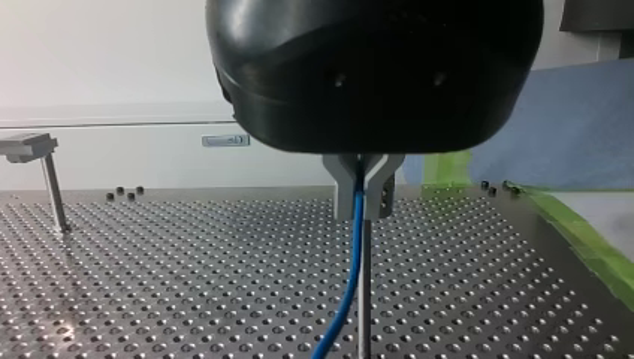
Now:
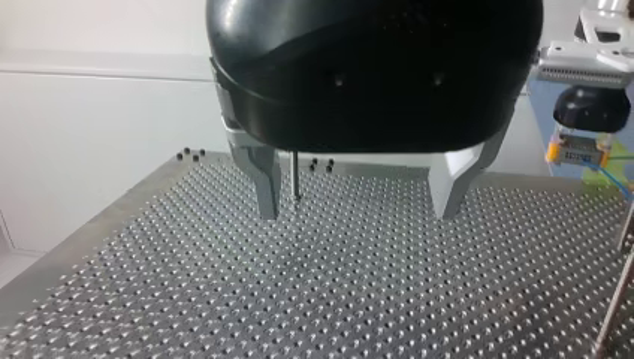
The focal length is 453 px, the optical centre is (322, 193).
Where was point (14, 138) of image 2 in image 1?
out of view
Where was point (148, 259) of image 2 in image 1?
out of view
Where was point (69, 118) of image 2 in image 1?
out of view
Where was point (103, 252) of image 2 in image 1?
out of view
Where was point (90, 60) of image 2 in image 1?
out of view
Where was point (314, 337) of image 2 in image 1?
out of view
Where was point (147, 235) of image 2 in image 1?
out of view
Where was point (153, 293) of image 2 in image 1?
out of view
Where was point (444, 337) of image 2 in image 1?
out of view
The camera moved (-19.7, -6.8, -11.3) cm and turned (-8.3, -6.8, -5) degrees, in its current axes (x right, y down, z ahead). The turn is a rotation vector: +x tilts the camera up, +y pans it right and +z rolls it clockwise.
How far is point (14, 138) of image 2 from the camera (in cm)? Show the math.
In image 1: out of view, so can't triangulate
Estimated depth ≈ 149.3 cm
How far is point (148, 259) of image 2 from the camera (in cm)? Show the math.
In image 1: out of view, so can't triangulate
Estimated depth ≈ 52.8 cm
